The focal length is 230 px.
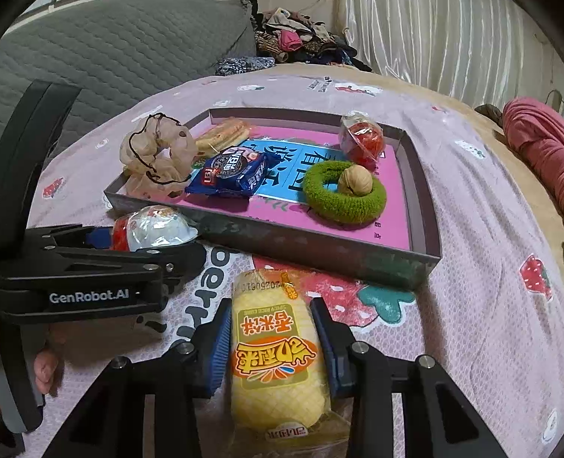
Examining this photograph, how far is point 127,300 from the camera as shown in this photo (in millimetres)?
81

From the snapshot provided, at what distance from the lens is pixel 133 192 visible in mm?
194

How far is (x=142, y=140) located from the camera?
20.2cm

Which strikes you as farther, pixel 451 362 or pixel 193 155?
pixel 193 155

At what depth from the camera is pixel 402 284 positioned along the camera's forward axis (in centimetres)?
14.1

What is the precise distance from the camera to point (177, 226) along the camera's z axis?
0.133m

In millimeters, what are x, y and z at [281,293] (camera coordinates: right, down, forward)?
(0, 33, 113)

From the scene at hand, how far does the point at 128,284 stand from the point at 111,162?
32.2 centimetres

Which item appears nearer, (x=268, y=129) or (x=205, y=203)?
(x=205, y=203)

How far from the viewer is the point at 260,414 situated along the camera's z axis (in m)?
0.063

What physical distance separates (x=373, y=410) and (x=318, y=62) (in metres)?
1.835

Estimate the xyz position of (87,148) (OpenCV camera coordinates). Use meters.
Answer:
(-0.423, -0.190, 0.346)

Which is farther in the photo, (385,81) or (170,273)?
(385,81)

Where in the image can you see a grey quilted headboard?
[108,55]

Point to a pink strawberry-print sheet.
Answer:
(492, 320)

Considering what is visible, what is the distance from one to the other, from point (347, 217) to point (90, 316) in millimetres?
172

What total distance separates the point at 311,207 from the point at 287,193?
0.029m

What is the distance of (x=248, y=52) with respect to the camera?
116.6 cm

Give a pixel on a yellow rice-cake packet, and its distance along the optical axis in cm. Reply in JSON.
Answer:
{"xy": [276, 357], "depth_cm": 8.2}

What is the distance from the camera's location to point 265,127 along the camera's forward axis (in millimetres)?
324
